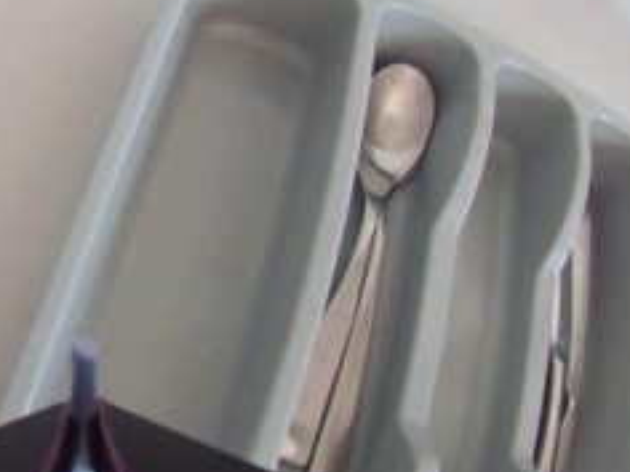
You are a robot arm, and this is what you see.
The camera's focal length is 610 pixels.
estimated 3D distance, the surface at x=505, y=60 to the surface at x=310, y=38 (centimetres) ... 10.1
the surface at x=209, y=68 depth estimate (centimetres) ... 29.3
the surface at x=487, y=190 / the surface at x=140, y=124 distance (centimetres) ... 19.3
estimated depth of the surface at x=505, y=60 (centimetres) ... 29.1
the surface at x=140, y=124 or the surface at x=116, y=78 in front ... surface at x=140, y=124
